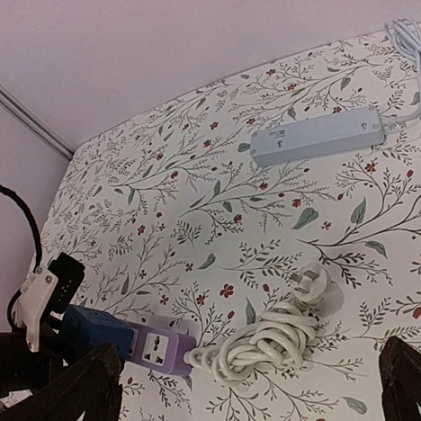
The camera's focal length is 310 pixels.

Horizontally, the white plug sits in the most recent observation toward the right.
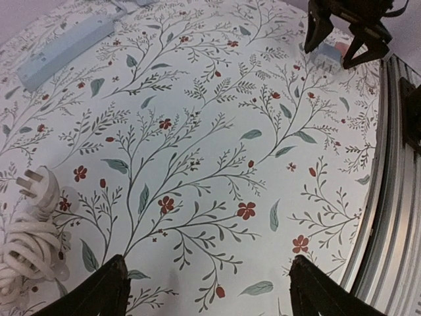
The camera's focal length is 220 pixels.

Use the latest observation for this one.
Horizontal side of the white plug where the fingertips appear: right
